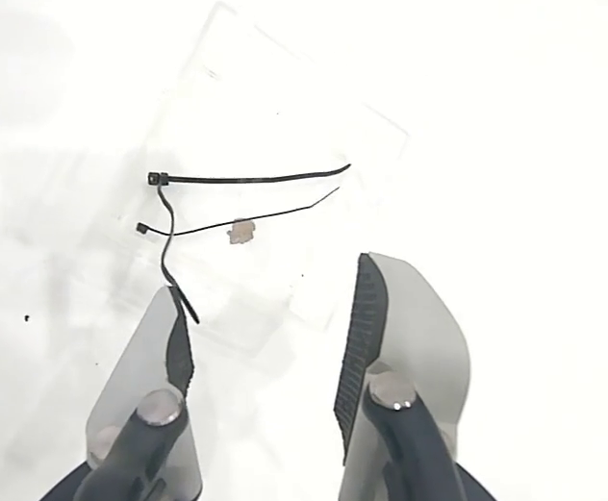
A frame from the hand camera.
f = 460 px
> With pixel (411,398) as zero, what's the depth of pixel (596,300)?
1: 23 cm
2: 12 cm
1
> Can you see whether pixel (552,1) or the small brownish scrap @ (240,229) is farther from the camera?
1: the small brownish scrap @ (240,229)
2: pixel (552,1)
2
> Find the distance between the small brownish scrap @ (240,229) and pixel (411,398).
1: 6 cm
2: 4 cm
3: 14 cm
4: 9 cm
3
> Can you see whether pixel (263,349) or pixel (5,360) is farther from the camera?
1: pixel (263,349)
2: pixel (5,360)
1
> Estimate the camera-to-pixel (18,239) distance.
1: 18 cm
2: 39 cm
1
